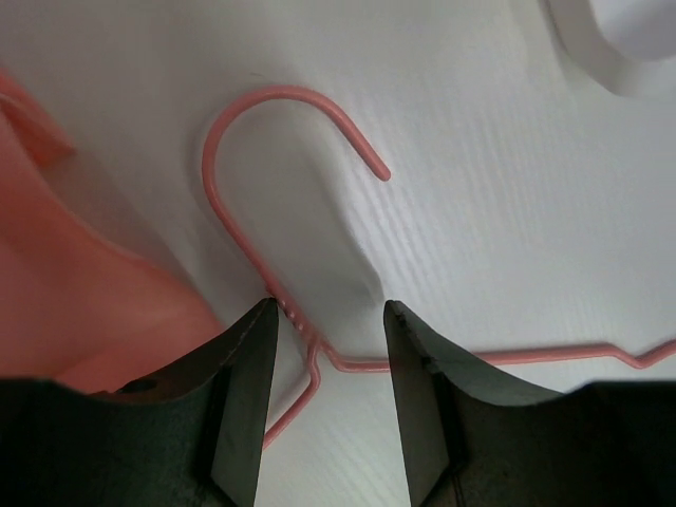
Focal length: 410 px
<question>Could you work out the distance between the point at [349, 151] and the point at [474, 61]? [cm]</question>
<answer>5.0</answer>
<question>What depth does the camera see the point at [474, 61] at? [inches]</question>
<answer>5.2</answer>
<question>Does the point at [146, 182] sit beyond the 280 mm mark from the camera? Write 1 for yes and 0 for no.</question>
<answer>0</answer>
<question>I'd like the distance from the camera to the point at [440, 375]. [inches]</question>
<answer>3.2</answer>
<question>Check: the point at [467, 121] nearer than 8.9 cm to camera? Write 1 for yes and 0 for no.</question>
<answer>0</answer>
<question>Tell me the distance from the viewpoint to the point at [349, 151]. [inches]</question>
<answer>5.3</answer>
